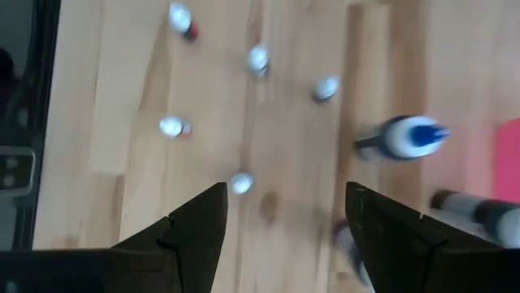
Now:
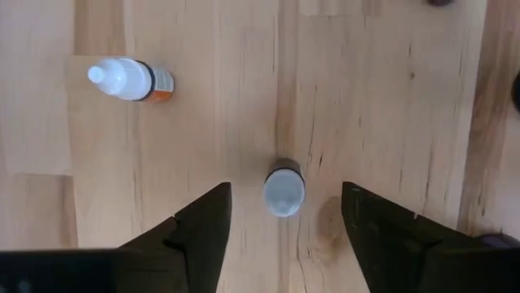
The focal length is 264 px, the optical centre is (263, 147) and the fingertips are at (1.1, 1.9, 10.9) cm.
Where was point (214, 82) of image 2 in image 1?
[211, 130]
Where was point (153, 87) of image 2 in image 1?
[182, 131]
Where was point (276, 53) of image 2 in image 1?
[244, 119]
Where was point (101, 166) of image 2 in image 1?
[143, 170]
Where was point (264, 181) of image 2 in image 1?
[232, 177]
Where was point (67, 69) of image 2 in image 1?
[134, 116]
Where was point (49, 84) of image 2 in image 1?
[123, 123]
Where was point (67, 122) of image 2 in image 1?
[129, 144]
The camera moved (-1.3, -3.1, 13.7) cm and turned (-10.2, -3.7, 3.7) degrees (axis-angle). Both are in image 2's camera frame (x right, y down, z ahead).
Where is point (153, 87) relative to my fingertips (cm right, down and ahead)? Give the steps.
Same point in image 1: (182, 131)
Lens distortion: small
With the camera's turn undone = (182, 131) rotated by (10.2, 3.7, -3.7) degrees = (196, 88)
Shift in x = 196 - 153 = 43 px
Pixels from centre = 196 - 263 = -67 px
Depth = (focal length × move right - pixels from centre × move ahead) / shift = (264 × (-1.3) - (-67) × 13.7) / 43 = (-343.2 - (-917.9)) / 43 = 574.7 / 43 = 13.4 cm
Right of the camera = (x - centre x) × depth / focal length = (153 - 263) × 13.4 / 264 = -5.6 cm
Down from the camera = (y - centre y) × depth / focal length = (87 - 147) × 13.4 / 264 = -3.0 cm
Offset = (right, down, depth) - fingertips = (-5.6, -3.0, 13.4) - (1.1, 1.9, 10.9) = (-6.7, -4.9, 2.5) cm
Between the fingers? no
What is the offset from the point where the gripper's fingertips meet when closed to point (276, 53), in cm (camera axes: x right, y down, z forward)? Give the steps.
Same point in image 1: (244, 119)
Lens distortion: small
With the camera's turn undone = (244, 119) rotated by (10.2, 3.7, -3.7) degrees = (257, 71)
Shift in x = 257 - 276 = -19 px
Pixels from centre = 257 - 263 = -6 px
Depth = (focal length × move right - pixels from centre × move ahead) / shift = (264 × (-1.3) - (-6) × 13.7) / (-19) = (-343.2 - (-82.2)) / (-19) = -261 / (-19) = 13.7 cm
Right of the camera = (x - centre x) × depth / focal length = (276 - 263) × 13.7 / 264 = 0.7 cm
Down from the camera = (y - centre y) × depth / focal length = (53 - 147) × 13.7 / 264 = -4.9 cm
Offset = (right, down, depth) - fingertips = (0.7, -4.9, 13.7) - (1.1, 1.9, 10.9) = (-0.4, -6.8, 2.8) cm
Between the fingers? no
